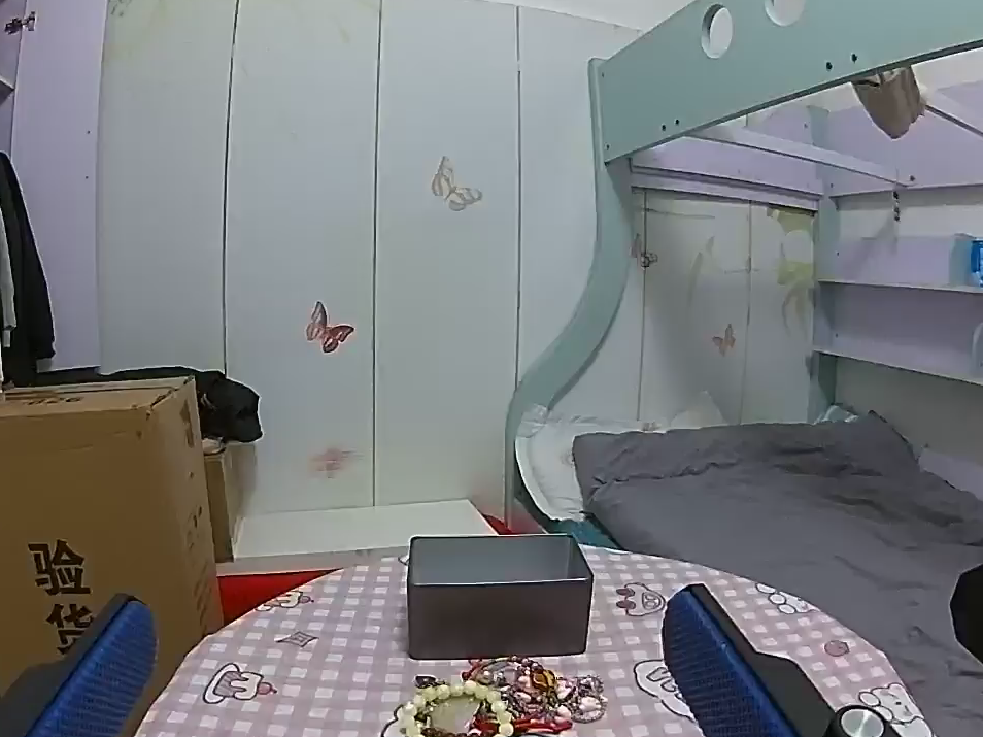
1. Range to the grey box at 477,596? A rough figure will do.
46 centimeters
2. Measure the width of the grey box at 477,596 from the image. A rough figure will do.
14 centimeters
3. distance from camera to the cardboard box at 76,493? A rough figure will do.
92 centimeters
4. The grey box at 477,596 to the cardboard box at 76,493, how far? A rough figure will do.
75 centimeters
